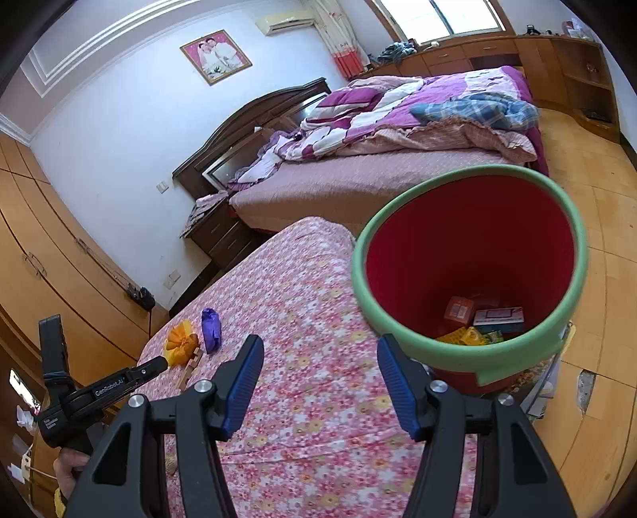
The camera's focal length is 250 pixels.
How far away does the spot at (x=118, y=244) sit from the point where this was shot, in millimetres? 1560 millimetres
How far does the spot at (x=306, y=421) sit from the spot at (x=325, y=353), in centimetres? 6.7 centimetres
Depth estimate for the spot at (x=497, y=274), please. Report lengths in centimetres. 31.3 centimetres
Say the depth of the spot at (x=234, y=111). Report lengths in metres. 1.908 metres
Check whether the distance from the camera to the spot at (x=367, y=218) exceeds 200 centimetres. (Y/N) N
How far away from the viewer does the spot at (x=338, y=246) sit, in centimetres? 36.9 centimetres
